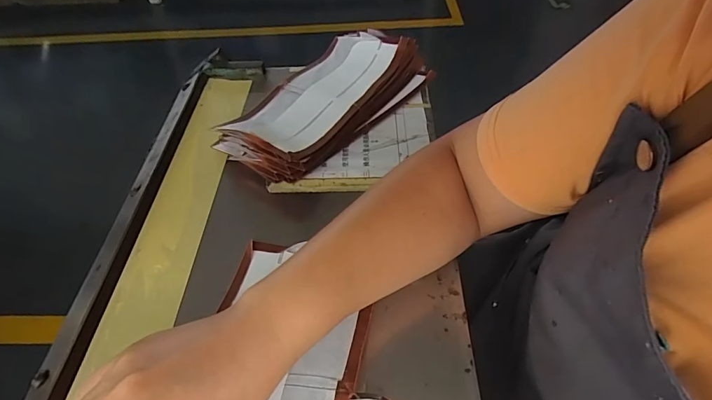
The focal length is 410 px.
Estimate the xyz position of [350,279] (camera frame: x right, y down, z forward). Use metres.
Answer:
(-0.004, 0.050, 0.253)

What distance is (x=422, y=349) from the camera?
0.295 meters

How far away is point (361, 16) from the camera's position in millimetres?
2379

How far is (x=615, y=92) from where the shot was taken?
199 millimetres

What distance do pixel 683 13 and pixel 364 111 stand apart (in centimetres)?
29.1

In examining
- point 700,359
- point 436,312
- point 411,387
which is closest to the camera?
point 700,359

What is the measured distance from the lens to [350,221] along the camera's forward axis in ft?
0.918

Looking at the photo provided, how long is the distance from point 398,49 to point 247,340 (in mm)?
377

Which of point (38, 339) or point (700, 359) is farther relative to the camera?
point (38, 339)

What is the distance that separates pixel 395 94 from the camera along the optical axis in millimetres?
474

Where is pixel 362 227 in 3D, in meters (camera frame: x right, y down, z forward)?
(0.004, 0.018, 0.273)

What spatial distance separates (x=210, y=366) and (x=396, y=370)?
0.456ft

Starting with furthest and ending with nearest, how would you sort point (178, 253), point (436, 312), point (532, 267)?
point (532, 267) → point (178, 253) → point (436, 312)

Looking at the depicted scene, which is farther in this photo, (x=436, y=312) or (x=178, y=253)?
(x=178, y=253)

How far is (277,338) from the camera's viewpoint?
0.220m

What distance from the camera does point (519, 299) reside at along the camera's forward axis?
0.389 m

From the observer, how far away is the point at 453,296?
0.321 meters

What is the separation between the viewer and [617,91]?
19.8 centimetres

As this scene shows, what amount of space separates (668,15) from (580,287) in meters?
0.126

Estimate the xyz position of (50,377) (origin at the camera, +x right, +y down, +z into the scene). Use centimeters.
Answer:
(-21.8, 12.7, 28.2)

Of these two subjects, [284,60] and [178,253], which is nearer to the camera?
[178,253]

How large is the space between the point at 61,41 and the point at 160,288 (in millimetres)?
2648

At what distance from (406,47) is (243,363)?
0.396 meters
